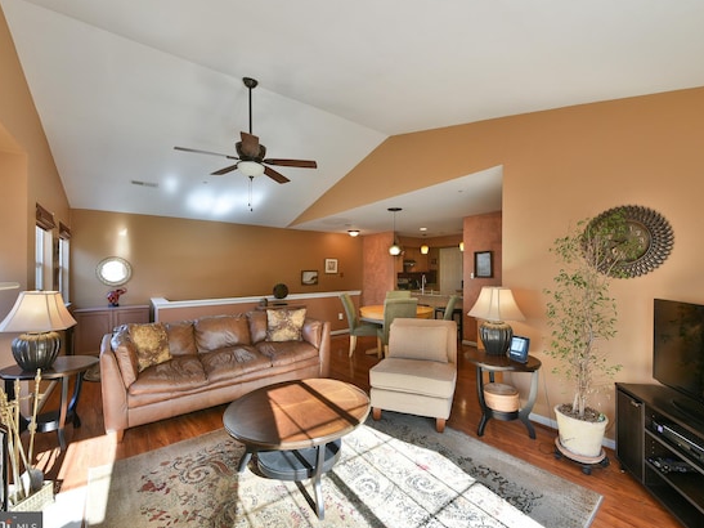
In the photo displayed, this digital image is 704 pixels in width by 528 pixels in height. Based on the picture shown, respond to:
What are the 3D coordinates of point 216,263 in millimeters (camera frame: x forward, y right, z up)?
(6670, -2860, 9)

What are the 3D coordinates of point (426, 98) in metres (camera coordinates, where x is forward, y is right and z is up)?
(2.92, 0.72, 1.58)

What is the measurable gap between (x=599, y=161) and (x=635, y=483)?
8.05 feet

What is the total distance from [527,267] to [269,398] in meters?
2.65

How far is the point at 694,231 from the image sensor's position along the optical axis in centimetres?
212

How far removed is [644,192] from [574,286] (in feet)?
2.92

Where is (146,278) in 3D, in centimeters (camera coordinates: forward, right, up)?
(594, -385, -28)

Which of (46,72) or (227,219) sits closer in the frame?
(46,72)

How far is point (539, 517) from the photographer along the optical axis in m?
1.76

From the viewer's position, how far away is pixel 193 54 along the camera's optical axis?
280 centimetres

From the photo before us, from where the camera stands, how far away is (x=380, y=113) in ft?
11.6

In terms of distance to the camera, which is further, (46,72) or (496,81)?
(46,72)

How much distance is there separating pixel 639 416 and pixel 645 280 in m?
1.03

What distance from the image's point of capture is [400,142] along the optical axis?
4.30m

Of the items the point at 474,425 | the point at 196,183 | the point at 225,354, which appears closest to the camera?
the point at 474,425

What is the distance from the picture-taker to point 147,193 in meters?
5.23

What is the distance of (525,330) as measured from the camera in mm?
2991

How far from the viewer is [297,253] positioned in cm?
764

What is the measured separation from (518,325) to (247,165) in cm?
317

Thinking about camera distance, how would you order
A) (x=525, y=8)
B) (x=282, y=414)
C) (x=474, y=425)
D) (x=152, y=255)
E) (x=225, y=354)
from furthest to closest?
(x=152, y=255), (x=225, y=354), (x=474, y=425), (x=282, y=414), (x=525, y=8)

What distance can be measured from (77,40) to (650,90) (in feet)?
15.2

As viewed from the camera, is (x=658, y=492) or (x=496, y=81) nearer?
(x=658, y=492)

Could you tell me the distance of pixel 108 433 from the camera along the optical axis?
2.73 metres
